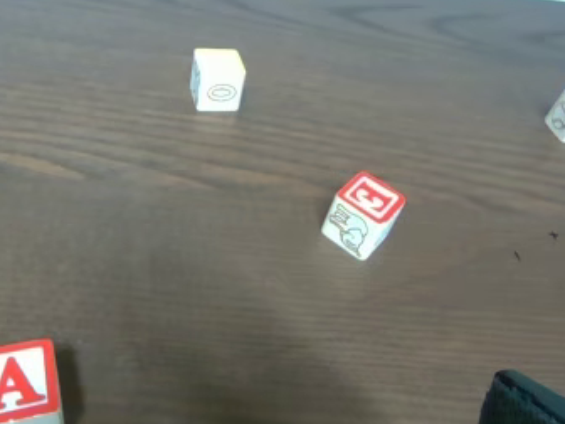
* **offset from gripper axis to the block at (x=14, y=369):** left by 7.7 cm, down by 7.0 cm
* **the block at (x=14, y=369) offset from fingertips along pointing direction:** 8.1 cm
